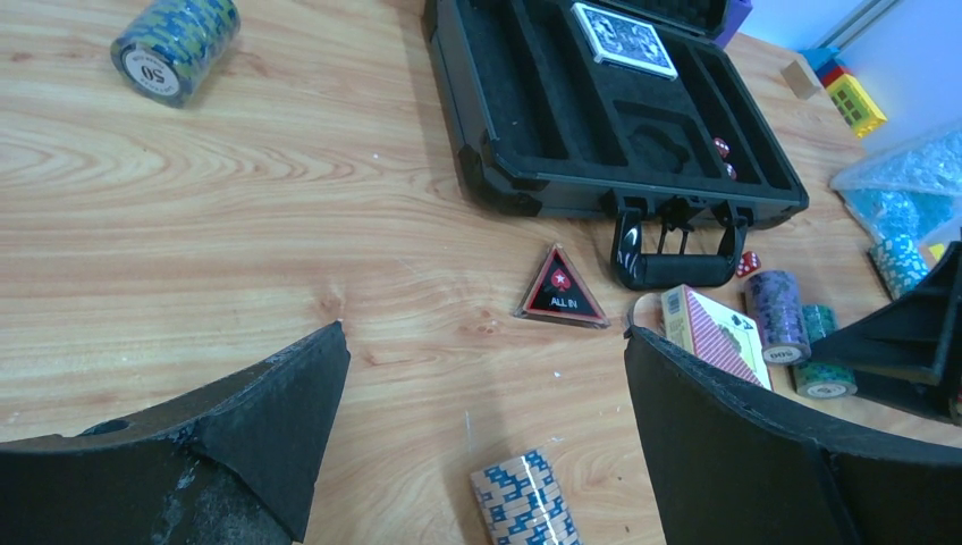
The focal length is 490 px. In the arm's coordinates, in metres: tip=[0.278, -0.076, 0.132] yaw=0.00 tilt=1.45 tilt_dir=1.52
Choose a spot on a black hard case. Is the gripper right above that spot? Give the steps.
Black hard case: at (639, 127)
Spot straight below the gripper: (389, 430)
Gap right in the picture: about 0.169 m
Gap up in the picture: about 0.251 m
Picture right, in the arm's axes = (cos(yaw), sin(yaw)) = (cos(0.00), sin(0.00)) = (1.000, 0.000)
Picture up, in the arm's axes = (-sin(yaw), cos(yaw)) = (0.000, 1.000)
Move = gap right * picture right + gap up * picture up = 0.169 * (1.000, 0.000) + 0.251 * (0.000, 1.000) = (0.169, 0.251) m
Target = tip + move = (0.278, -0.076) + (0.169, 0.251) = (0.447, 0.175) m
Distance to move = sqrt(0.169^2 + 0.251^2) = 0.303 m
Lined up (within 0.02 m)? 0.303 >= 0.02, so no
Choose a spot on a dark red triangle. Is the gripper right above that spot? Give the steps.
Dark red triangle: at (559, 301)
Spot straight below the gripper: (389, 430)
Gap right in the picture: about 0.102 m
Gap up in the picture: about 0.093 m
Picture right, in the arm's axes = (cos(yaw), sin(yaw)) = (cos(0.00), sin(0.00)) = (1.000, 0.000)
Picture up, in the arm's axes = (-sin(yaw), cos(yaw)) = (0.000, 1.000)
Move = gap right * picture right + gap up * picture up = 0.102 * (1.000, 0.000) + 0.093 * (0.000, 1.000) = (0.102, 0.093) m
Target = tip + move = (0.278, -0.076) + (0.102, 0.093) = (0.380, 0.017) m
Distance to move = sqrt(0.102^2 + 0.093^2) = 0.138 m
Lined up (within 0.02 m)? 0.138 >= 0.02, so no
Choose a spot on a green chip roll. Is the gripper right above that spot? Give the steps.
Green chip roll: at (171, 44)
Spot straight below the gripper: (389, 430)
Gap right in the picture: about -0.145 m
Gap up in the picture: about 0.170 m
Picture right, in the arm's axes = (cos(yaw), sin(yaw)) = (cos(0.00), sin(0.00)) = (1.000, 0.000)
Picture up, in the arm's axes = (-sin(yaw), cos(yaw)) = (0.000, 1.000)
Move = gap right * picture right + gap up * picture up = -0.145 * (1.000, 0.000) + 0.170 * (0.000, 1.000) = (-0.145, 0.170) m
Target = tip + move = (0.278, -0.076) + (-0.145, 0.170) = (0.133, 0.094) m
Distance to move = sqrt((-0.145)^2 + 0.170^2) = 0.223 m
Lined up (within 0.02 m)? 0.223 >= 0.02, so no
